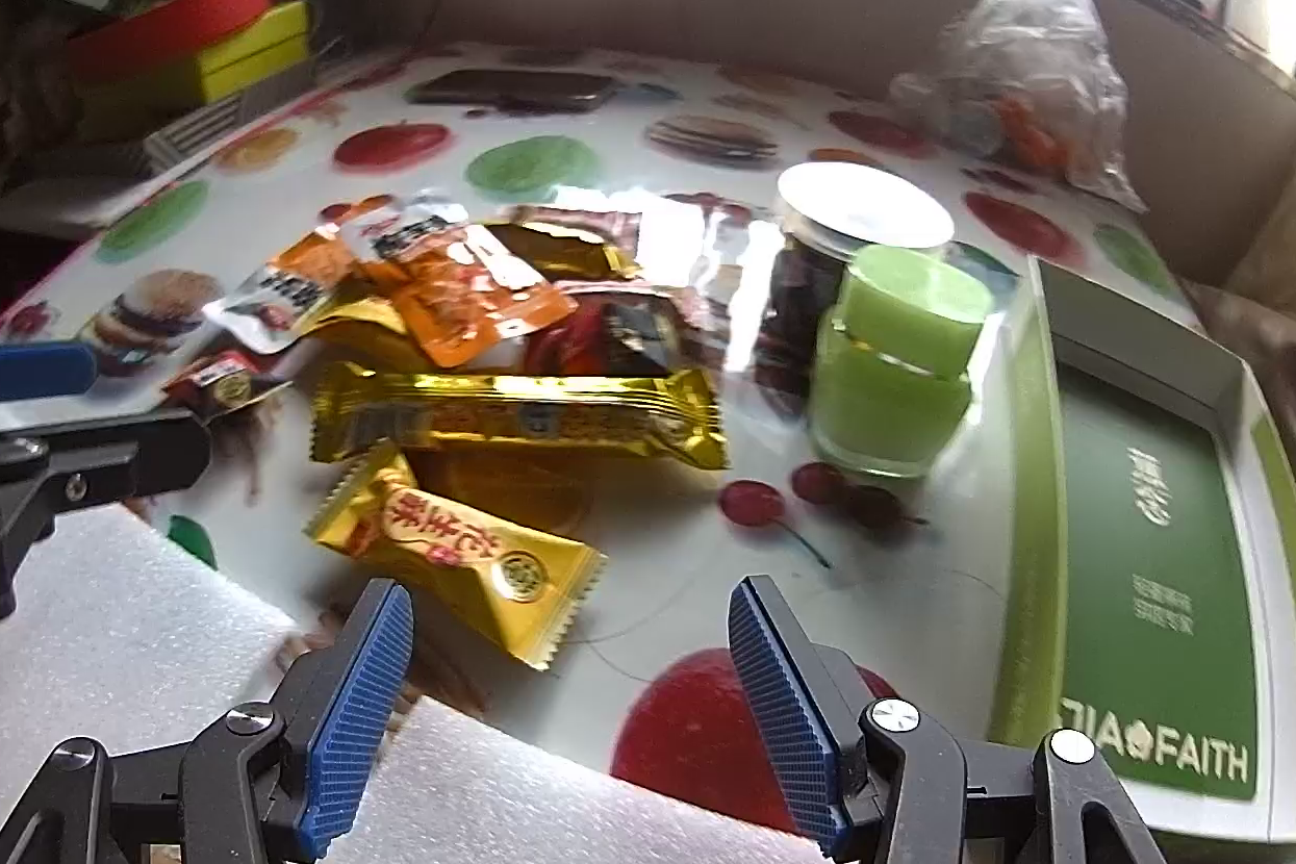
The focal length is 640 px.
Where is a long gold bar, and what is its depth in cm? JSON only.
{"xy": [516, 418], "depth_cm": 19.7}
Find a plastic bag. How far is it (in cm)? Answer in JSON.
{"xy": [1037, 70], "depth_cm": 34.0}
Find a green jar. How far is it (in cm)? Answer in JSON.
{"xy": [896, 361], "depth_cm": 16.7}
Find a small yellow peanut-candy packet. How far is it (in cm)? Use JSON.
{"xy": [464, 549], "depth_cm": 16.5}
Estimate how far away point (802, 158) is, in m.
0.385
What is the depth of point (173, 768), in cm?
6.5
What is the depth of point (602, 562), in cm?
17.4
